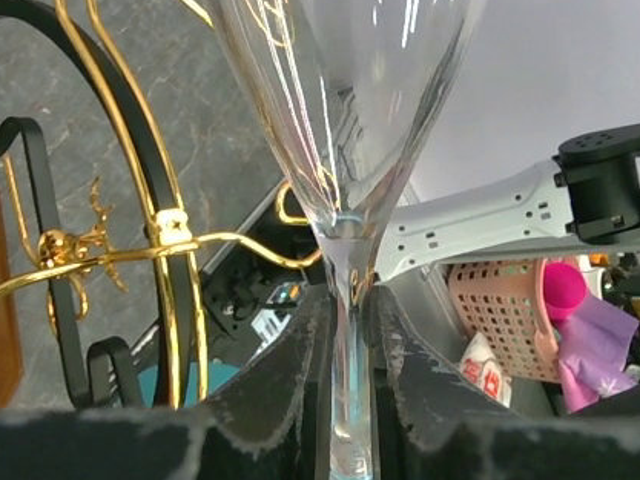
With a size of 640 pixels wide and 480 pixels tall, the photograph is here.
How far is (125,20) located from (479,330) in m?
0.723

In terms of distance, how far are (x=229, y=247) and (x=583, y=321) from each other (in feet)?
2.112

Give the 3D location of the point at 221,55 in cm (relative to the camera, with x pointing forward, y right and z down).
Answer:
(65.5, -10.7, -20.2)

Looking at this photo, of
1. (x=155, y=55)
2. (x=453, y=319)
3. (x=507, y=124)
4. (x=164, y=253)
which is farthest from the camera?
(x=453, y=319)

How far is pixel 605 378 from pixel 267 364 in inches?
38.37

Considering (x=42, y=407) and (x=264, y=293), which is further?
(x=264, y=293)

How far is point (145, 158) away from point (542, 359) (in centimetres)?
86.0

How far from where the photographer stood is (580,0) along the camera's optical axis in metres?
0.640

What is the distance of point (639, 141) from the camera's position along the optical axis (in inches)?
18.69

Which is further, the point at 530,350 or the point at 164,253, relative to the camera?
the point at 530,350

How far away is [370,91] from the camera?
99mm

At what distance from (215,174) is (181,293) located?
414 millimetres

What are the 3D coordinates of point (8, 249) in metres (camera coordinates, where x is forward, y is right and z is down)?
(0.471, -0.237, 0.006)

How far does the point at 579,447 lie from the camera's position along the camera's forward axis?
0.106 ft

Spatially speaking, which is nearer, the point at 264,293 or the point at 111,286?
the point at 111,286

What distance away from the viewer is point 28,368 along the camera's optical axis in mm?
478

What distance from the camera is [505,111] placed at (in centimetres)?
77.1

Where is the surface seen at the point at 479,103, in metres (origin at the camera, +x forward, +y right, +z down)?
(0.782, 0.214, -0.183)

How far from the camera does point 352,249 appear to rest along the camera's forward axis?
0.386 ft

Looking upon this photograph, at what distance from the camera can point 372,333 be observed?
11.0 cm

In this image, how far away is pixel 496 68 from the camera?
74.0 cm

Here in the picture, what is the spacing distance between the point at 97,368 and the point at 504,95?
63.9cm

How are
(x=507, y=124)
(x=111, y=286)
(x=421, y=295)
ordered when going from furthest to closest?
(x=421, y=295) → (x=507, y=124) → (x=111, y=286)
